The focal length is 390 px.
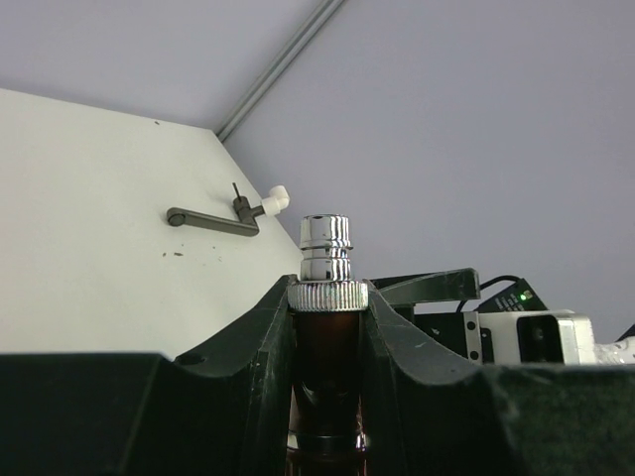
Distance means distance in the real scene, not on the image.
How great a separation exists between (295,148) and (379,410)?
868mm

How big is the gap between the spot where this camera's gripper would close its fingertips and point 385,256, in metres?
0.704

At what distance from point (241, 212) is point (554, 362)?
623 mm

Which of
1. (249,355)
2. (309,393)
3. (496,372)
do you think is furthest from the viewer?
(309,393)

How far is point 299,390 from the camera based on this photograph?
11.3 centimetres

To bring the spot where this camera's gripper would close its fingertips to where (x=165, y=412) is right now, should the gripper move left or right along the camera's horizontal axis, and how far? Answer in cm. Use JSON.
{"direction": "left", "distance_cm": 1.6}

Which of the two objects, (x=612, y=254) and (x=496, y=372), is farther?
(x=612, y=254)

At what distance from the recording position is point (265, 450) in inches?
2.94

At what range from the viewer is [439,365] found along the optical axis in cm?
7.1

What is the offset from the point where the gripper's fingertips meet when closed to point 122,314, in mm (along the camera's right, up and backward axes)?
(-233, -70, -297)

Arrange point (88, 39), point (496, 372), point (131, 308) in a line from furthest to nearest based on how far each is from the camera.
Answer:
1. point (88, 39)
2. point (131, 308)
3. point (496, 372)

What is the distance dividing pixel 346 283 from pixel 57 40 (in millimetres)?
640

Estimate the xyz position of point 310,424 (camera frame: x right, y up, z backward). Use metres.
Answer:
(-0.004, -0.054, -0.111)

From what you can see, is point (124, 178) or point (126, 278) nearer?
point (126, 278)

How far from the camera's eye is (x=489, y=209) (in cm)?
74.5

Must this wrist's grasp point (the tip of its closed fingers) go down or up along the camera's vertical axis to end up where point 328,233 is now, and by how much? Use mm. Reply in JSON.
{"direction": "up", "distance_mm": 21}

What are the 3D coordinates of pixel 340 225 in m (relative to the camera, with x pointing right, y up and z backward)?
(0.005, 0.004, -0.117)

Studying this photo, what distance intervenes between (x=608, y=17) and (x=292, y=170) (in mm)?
647

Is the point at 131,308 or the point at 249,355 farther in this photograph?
the point at 131,308

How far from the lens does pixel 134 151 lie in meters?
0.662

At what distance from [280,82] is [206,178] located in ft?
1.002

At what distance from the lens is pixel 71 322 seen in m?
0.398

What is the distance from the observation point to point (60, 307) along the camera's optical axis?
0.399 meters

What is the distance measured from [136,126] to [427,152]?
56.2 centimetres

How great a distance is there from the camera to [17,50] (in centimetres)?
51.6

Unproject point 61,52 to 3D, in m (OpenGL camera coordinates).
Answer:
(-0.378, 0.270, -0.554)

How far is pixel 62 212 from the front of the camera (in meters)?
0.475
